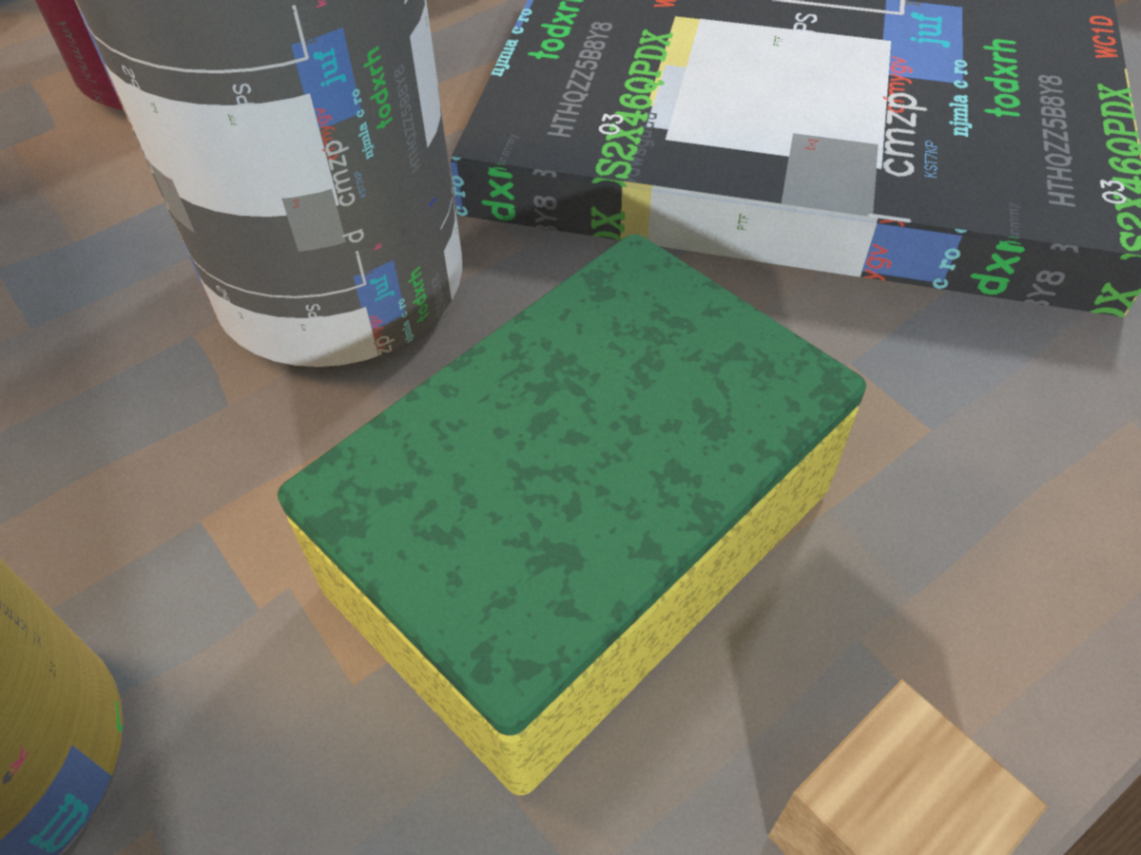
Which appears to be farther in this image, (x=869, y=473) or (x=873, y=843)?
(x=869, y=473)

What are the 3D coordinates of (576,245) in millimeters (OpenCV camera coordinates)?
(2, -50, 264)

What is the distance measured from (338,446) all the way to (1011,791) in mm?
126

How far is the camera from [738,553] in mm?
185

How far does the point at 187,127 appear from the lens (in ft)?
0.586

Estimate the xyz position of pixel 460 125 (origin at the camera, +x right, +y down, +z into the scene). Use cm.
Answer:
(-3.4, -9.3, 29.6)

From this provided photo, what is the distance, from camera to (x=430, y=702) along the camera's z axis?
0.181 m

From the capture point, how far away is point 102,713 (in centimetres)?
17.2

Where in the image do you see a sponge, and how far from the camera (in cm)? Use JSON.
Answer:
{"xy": [572, 499], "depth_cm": 16.9}

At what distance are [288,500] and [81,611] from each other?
6.5 cm

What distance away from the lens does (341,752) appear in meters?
0.182

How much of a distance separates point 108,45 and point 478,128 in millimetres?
109

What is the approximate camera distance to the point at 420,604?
0.158 meters

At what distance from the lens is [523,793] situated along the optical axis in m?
0.174

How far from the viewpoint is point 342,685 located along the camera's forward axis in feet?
0.623

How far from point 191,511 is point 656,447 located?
10.8 centimetres

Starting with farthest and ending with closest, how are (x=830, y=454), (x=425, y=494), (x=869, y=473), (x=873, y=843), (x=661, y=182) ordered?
(x=661, y=182) → (x=869, y=473) → (x=830, y=454) → (x=425, y=494) → (x=873, y=843)

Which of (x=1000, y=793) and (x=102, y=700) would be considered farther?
(x=102, y=700)
